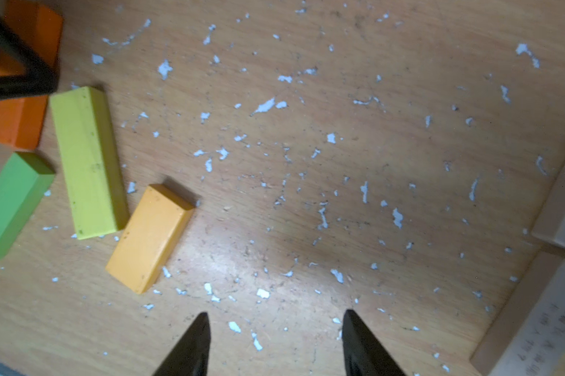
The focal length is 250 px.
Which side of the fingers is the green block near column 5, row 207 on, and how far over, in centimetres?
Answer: left: 18.2 centimetres
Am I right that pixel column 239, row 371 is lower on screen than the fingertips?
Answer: yes
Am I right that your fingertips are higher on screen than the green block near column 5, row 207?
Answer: no
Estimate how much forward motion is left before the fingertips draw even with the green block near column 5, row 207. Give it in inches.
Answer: 3.1 inches
